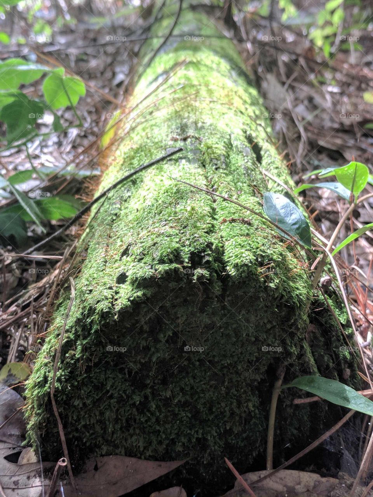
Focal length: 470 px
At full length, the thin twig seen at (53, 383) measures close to 0.174 m.
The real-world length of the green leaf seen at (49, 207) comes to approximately 0.099 m.
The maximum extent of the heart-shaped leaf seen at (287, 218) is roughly 0.063 m.
